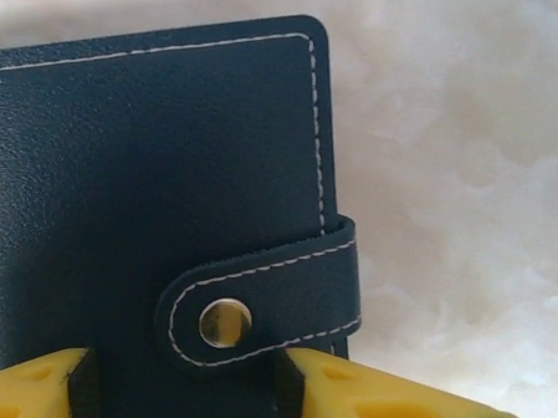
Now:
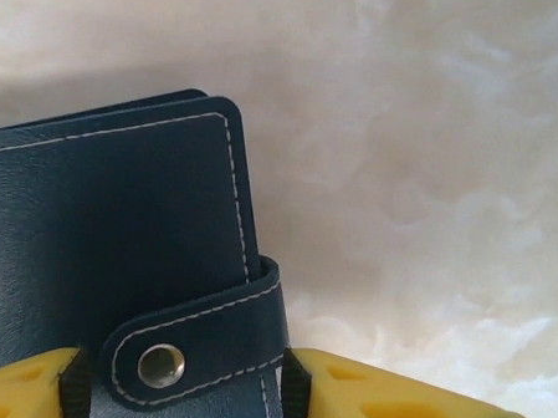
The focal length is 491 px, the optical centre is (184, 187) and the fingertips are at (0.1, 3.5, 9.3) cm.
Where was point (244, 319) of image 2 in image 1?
[317, 275]
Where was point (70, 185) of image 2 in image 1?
[131, 109]
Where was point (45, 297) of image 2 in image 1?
[96, 239]
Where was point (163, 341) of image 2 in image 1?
[229, 295]
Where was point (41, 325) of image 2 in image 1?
[90, 272]
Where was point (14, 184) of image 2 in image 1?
[66, 105]
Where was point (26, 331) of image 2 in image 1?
[71, 279]
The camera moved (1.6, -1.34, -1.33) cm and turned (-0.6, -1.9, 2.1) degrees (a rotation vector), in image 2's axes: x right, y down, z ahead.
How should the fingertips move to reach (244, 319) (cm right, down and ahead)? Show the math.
Same point in image 1: (317, 275)
Lens distortion: small
With the camera's turn undone = (317, 275) rotated by (0.6, 1.9, -2.1) degrees = (337, 265)
Parallax in x = 337 - 244 = 93 px
Pixels from centre = 337 - 184 = 153 px
Depth = (focal length * move right - pixels from centre * move ahead) / parallax = (491 * 1.6 - 153 * (-1.33)) / 93 = (785.6 - (-203.49)) / 93 = 989.09 / 93 = 10.6 cm
Right of the camera = (x - centre x) * depth / focal length = (244 - 184) * 10.6 / 491 = 1.3 cm
Down from the camera = (y - centre y) * depth / focal length = (319 - 187) * 10.6 / 491 = 2.8 cm
From the fingertips = (right, down, depth) - fingertips = (1.3, 2.8, 10.6) - (0.1, 3.5, 9.3) = (1.2, -0.7, 1.3) cm
Between the fingers? maybe
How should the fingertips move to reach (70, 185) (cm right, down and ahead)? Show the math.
Same point in image 1: (131, 109)
Lens distortion: small
With the camera's turn undone = (131, 109) rotated by (0.6, 1.9, -2.1) degrees = (144, 106)
Parallax in y = 106 - 185 = -79 px
Pixels from centre = 106 - 187 = -81 px
Depth = (focal length * move down - pixels from centre * move ahead) / parallax = (491 * (-1.34) - (-81) * (-1.33)) / (-79) = (-657.94 - 107.73) / (-79) = -765.67 / (-79) = 9.7 cm
Right of the camera = (x - centre x) * depth / focal length = (70 - 184) * 9.7 / 491 = -2.3 cm
Down from the camera = (y - centre y) * depth / focal length = (185 - 187) * 9.7 / 491 = 0.0 cm
From the fingertips = (right, down, depth) - fingertips = (-2.3, 0.0, 9.7) - (0.1, 3.5, 9.3) = (-2.4, -3.5, 0.4) cm
Between the fingers? no
